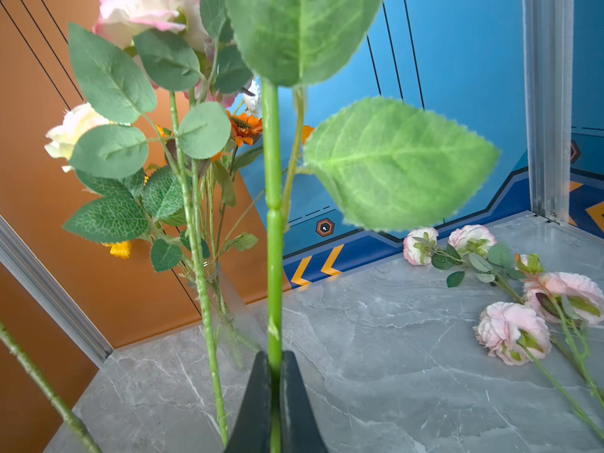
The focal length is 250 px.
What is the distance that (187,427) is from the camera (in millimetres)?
436

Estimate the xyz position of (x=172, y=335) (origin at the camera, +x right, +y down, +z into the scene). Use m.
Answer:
(-0.354, 0.277, 0.668)

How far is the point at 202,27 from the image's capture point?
0.156m

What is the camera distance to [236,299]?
481 millimetres

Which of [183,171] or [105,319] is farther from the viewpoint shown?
[105,319]

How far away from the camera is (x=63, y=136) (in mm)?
190

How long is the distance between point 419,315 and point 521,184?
382 mm

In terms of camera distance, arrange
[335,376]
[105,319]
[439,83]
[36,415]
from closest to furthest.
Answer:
1. [335,376]
2. [439,83]
3. [36,415]
4. [105,319]

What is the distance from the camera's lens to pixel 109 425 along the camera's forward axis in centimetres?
49.1

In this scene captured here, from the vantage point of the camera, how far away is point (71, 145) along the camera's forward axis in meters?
0.187

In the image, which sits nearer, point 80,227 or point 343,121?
point 343,121

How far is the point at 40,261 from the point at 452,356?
94.2 centimetres

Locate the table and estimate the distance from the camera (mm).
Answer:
(392, 373), 403 mm

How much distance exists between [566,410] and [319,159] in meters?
0.422

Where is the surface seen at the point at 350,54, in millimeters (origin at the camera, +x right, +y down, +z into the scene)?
(13, -44, 69)

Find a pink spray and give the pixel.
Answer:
[510,333]

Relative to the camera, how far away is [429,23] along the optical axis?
0.471m

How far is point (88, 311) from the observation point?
68.3 centimetres

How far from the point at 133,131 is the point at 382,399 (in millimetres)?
424
